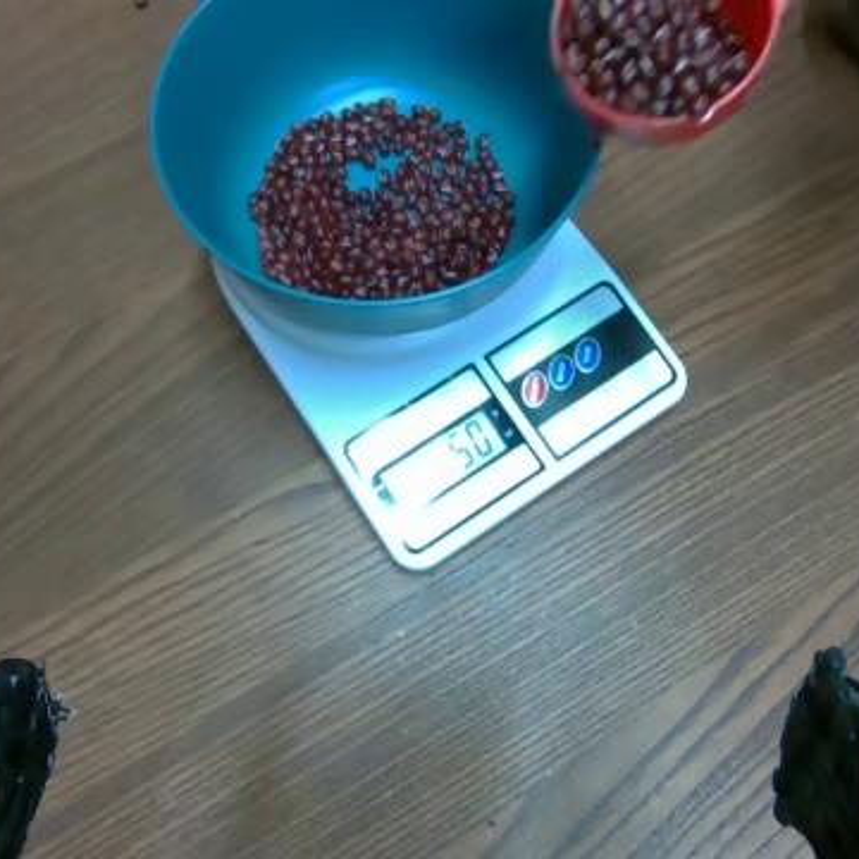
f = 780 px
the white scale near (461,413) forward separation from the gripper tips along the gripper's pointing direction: 0.23 m
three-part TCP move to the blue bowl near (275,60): Left: 0.07 m; up: 0.07 m; forward: 0.29 m
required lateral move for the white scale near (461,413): Right
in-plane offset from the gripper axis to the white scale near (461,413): Right: 0.01 m; down: 0.07 m
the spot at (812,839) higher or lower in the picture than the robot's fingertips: Lower
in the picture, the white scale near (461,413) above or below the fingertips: Above
